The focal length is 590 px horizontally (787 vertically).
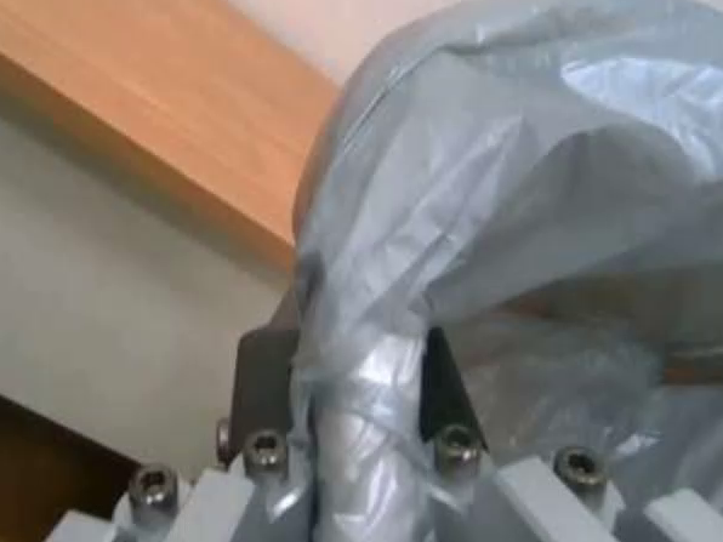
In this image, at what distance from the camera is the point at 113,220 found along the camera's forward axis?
0.309m

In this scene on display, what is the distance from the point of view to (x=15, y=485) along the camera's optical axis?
540 millimetres

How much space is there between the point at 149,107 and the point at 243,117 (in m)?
0.092

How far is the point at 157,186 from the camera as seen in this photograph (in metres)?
0.290

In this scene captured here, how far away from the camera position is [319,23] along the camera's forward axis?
2.023 feet

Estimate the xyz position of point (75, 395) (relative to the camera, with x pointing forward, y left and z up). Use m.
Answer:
(0.351, 0.179, -0.059)

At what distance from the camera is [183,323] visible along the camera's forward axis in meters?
0.344

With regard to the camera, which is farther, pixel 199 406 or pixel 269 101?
pixel 269 101

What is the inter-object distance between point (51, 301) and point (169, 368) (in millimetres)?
76

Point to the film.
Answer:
(578, 189)

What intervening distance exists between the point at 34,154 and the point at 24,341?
3.70 inches

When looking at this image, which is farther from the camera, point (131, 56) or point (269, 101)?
point (269, 101)

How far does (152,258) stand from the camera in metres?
0.323

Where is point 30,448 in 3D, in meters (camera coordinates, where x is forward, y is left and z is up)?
(0.574, 0.343, -0.139)

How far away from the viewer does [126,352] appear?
0.345 m

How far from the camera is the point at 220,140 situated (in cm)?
34.6

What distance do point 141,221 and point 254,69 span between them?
208mm
